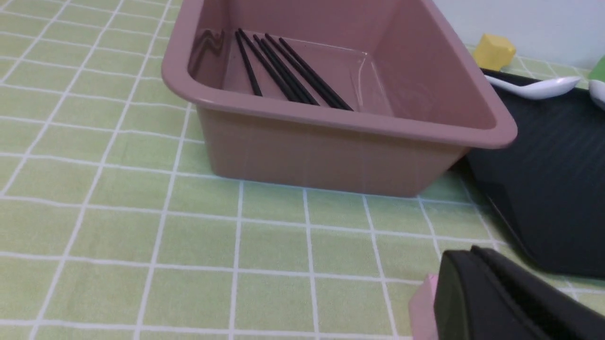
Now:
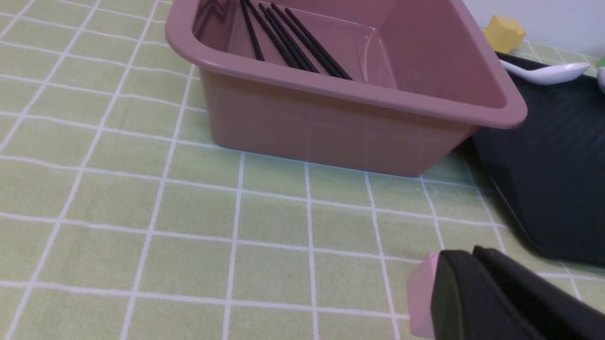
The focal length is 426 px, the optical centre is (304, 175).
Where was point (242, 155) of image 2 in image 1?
[241, 183]
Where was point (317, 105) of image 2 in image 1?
[311, 133]
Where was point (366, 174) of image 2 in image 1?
[363, 197]
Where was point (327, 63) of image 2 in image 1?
[322, 89]
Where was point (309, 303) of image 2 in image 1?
[311, 329]
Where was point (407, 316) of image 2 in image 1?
[410, 337]
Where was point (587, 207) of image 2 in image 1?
[585, 219]
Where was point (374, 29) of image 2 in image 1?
[367, 54]
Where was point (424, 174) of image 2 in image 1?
[421, 194]
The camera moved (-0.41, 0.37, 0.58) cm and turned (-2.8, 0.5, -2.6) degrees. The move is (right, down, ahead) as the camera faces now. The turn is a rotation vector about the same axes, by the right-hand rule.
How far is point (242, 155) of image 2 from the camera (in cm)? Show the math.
In image 1: (241, 183)
Lens distortion: small
Corrected for the turn = (241, 183) rotated by (2.8, -0.5, 2.6) degrees = (237, 159)
Shift in x = 237 - 242 = -5 px, too small to triangulate
Estimated depth ~ 30.6 cm
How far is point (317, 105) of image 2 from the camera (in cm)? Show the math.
In image 1: (311, 133)
Lens distortion: small
Corrected for the turn = (311, 133) rotated by (2.8, -0.5, 2.6) degrees = (310, 112)
Shift in x = 310 - 317 = -7 px, too small to triangulate
Estimated depth ~ 25.7 cm
